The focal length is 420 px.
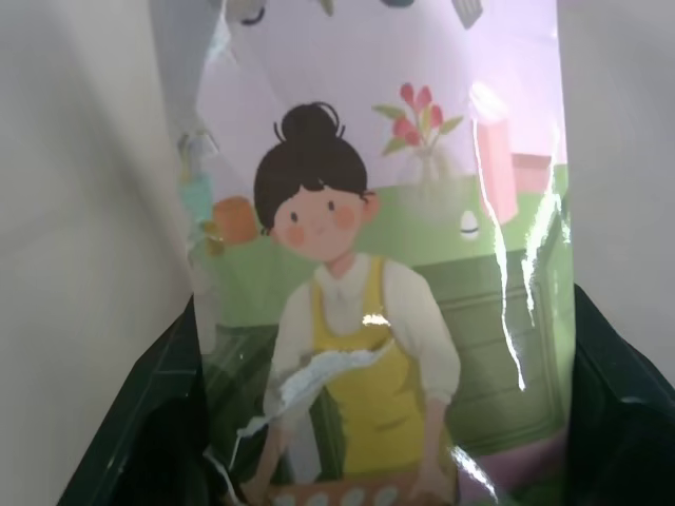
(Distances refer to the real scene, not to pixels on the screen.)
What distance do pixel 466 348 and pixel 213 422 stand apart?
4.1 centimetres

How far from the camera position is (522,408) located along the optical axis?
0.060 m

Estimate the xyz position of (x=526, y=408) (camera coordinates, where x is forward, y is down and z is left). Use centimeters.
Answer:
(6.0, 2.2, -2.7)

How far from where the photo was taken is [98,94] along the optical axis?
17.2cm

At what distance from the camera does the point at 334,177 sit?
6.2 cm

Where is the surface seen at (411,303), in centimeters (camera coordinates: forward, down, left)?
(6.1, 0.7, -1.1)

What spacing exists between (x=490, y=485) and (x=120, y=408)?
0.186 ft

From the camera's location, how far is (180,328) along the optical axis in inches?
2.90

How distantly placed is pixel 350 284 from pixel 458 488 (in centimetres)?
3.5

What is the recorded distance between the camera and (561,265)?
61mm

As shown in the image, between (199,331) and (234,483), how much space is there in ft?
0.081

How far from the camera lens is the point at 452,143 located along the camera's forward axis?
0.197 ft

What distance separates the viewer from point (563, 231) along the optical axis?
61 mm

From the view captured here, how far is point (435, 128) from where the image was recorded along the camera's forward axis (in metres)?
0.060

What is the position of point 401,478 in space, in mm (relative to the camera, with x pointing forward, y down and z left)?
(61, 33, -9)

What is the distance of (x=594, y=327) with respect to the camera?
68 millimetres

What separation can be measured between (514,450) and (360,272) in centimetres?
3.5
